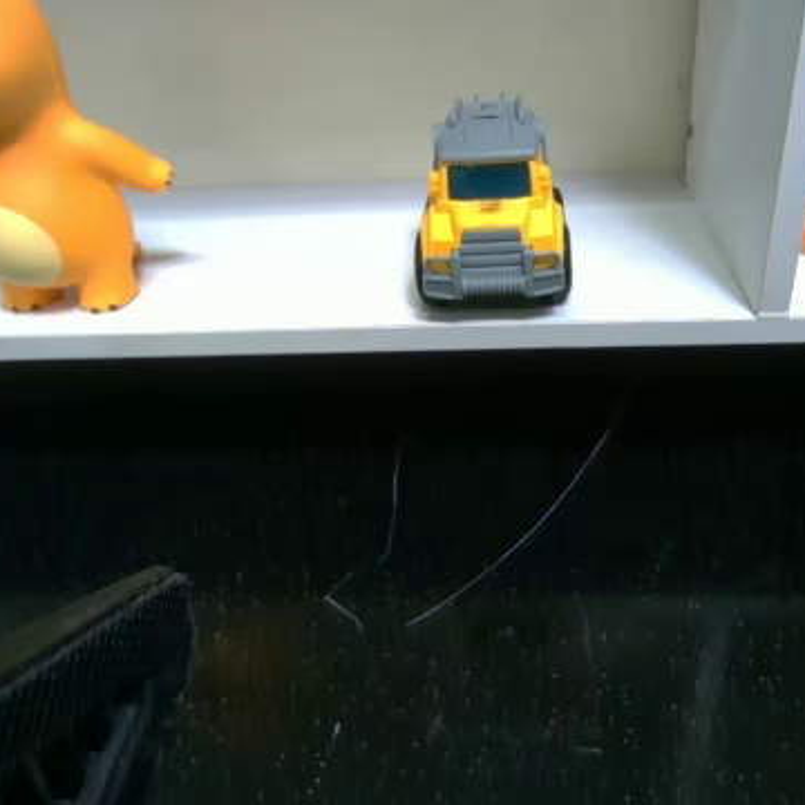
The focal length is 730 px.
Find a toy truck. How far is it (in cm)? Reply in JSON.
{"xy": [495, 235], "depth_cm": 27.4}
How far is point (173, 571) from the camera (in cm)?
31.7
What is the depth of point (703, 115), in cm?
37.7
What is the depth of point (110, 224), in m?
0.311
